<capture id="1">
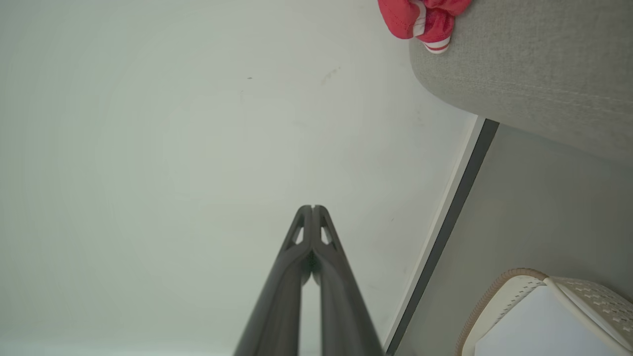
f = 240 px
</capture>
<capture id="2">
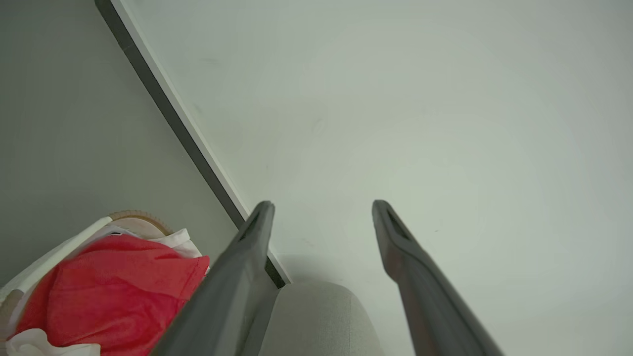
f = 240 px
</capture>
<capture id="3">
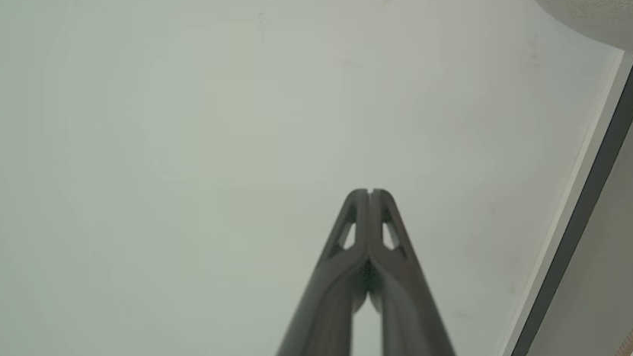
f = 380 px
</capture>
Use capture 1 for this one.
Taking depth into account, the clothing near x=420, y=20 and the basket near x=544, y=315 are 18.8 inches apart.
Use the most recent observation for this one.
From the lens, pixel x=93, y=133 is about 25.3 inches away.
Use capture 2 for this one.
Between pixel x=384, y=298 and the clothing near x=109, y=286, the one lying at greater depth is pixel x=384, y=298.
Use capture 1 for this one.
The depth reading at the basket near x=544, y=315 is 14.4 inches.
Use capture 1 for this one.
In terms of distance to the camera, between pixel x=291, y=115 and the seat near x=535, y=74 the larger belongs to pixel x=291, y=115.
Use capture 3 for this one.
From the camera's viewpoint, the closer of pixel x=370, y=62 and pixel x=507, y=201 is pixel x=370, y=62.
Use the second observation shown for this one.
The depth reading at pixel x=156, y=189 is 22.0 inches.
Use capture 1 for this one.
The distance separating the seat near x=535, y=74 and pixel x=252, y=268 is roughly 29.5 inches.
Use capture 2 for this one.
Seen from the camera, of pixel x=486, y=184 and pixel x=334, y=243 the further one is pixel x=334, y=243.
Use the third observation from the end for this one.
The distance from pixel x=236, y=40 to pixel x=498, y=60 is 18.0 inches.
